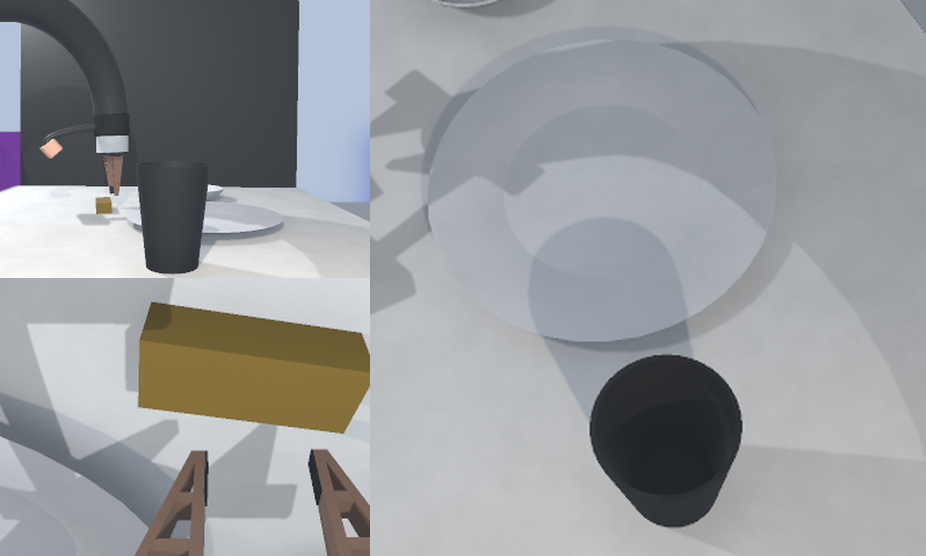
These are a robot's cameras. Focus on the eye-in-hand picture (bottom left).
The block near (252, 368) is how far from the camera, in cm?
11.1cm.
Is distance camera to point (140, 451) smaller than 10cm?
Nope.
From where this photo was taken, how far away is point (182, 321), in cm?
11.5cm.
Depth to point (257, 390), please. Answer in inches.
4.6in.
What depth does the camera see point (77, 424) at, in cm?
16.9cm.
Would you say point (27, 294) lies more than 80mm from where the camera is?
Yep.
